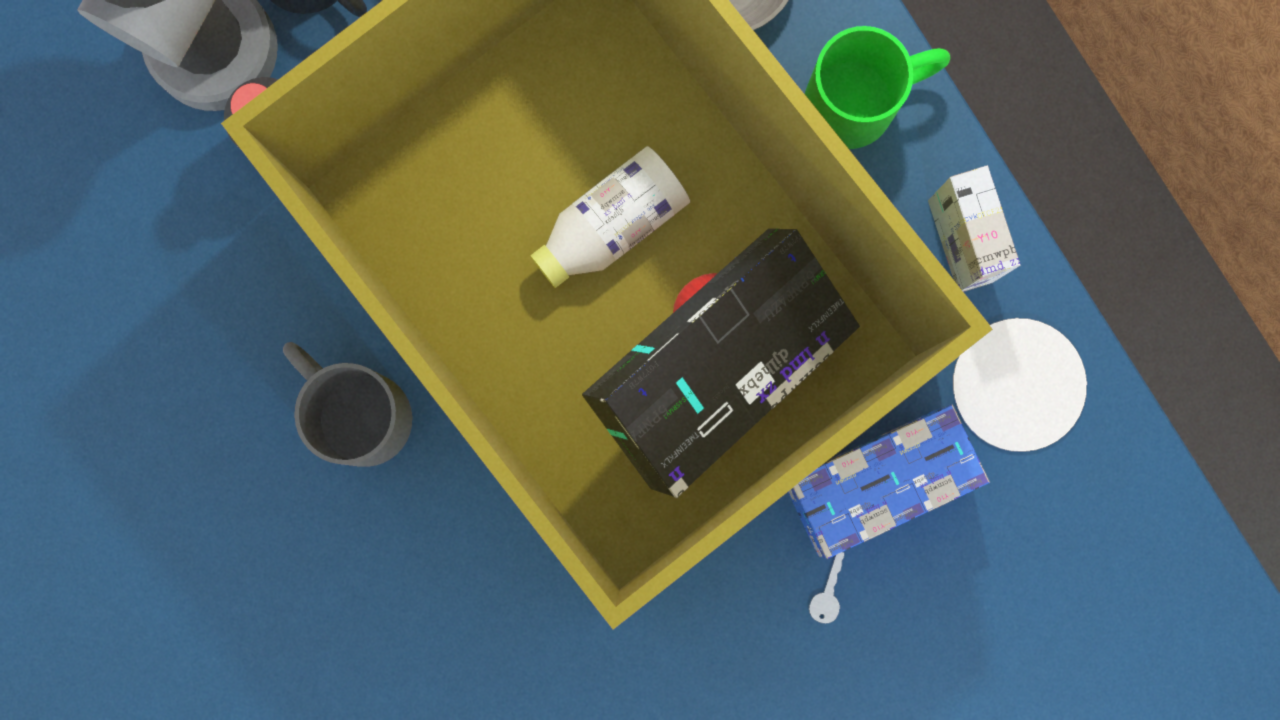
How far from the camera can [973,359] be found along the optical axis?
50.89 inches

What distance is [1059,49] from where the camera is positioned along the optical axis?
204.6 cm

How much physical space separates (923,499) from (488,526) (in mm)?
320

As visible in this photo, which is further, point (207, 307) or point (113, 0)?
point (207, 307)

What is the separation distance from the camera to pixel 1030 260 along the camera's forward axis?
1303mm

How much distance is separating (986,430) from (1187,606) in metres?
0.197

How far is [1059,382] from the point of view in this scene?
4.236 feet

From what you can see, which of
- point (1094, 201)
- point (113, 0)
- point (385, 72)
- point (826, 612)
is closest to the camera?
point (113, 0)

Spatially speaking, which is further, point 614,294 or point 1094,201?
point 1094,201

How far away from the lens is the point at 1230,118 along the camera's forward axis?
1773 millimetres

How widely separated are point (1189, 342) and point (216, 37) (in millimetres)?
1247

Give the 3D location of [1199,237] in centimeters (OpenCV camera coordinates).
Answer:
(65.5, -14.3, 202.8)

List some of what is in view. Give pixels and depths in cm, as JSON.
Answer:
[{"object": "key", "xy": [827, 598], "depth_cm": 127.9}, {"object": "box", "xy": [973, 229], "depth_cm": 120.7}]

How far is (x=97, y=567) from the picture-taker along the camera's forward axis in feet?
4.213

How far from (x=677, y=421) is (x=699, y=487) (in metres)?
0.125

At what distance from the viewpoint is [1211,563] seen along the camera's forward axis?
4.213 ft

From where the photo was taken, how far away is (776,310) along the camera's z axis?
3.942 ft

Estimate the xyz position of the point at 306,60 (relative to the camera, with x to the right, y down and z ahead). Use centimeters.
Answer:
(-21.0, -18.9, 109.1)
